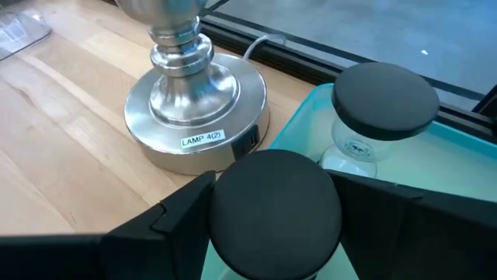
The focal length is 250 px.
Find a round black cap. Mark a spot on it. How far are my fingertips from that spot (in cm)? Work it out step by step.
Where the fingertips would meet: pixel (271, 182), depth ≈ 10.9 cm
Round black cap: pixel (275, 213), depth ≈ 8.3 cm
Ahead = object depth - fingertip depth = 8.3 - 10.9 = -2.6 cm
Right of the fingertips ≈ -0.1 cm
Down from the fingertips ≈ 0.6 cm
Straight-line distance = sqrt(ahead^2 + right^2 + down^2) = sqrt((-2.6)^2 + (-0.1)^2 + 0.6^2) = 2.7 cm
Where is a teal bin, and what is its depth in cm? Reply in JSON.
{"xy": [443, 160], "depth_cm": 17.7}
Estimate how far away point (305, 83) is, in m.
0.271
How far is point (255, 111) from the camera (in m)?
0.204
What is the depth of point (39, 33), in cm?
36.8
